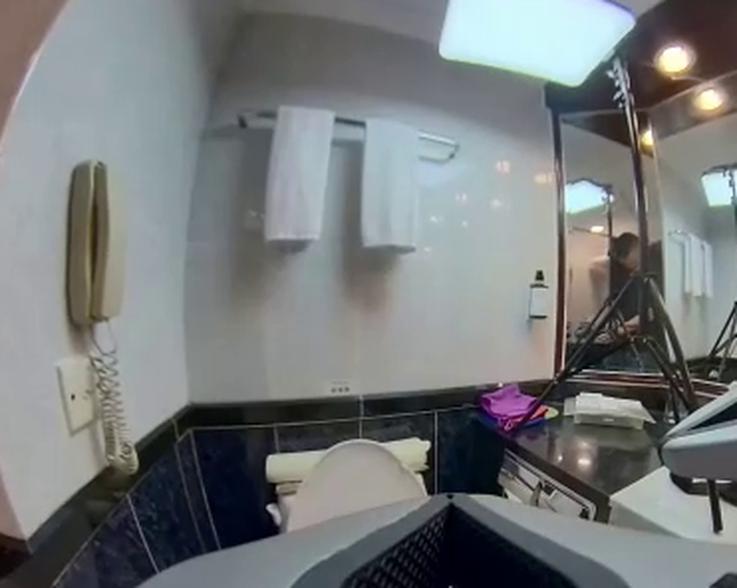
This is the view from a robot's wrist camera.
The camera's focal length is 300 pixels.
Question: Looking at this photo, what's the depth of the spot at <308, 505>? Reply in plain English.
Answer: The z-distance from the camera to the spot at <308, 505> is 56.7 cm.

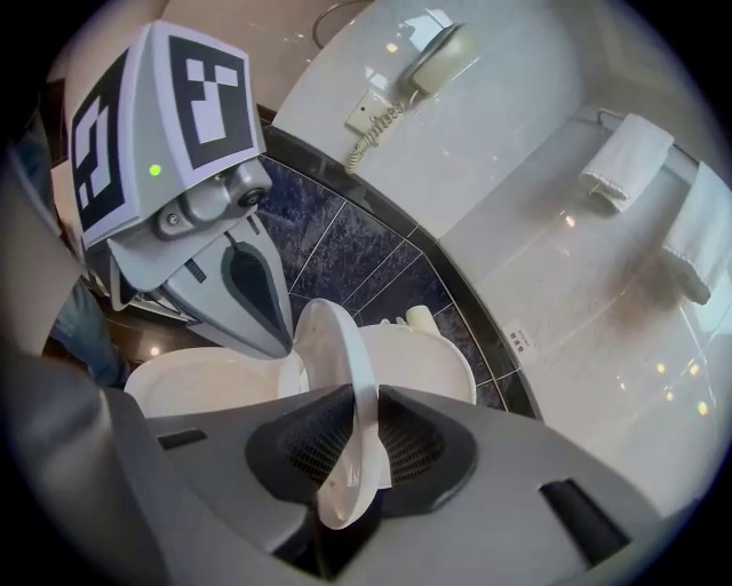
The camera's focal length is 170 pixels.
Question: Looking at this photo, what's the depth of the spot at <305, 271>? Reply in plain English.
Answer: The z-distance from the camera to the spot at <305, 271> is 56.3 cm.

